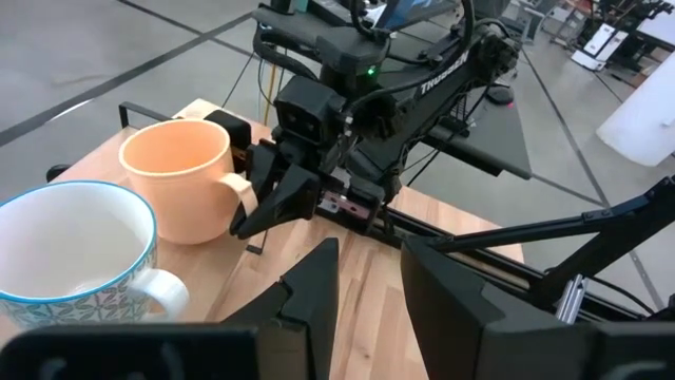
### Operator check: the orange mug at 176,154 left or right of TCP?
My answer: left.

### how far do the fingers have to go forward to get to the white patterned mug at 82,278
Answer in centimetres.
Approx. 10 cm.

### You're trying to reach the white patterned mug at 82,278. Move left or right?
Pretty sure it's left.

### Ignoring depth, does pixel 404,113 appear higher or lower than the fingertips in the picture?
In the picture, pixel 404,113 appears higher than the fingertips.

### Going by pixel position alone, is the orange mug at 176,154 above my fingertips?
Yes.

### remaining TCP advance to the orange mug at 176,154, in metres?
0.21 m along the approach axis.

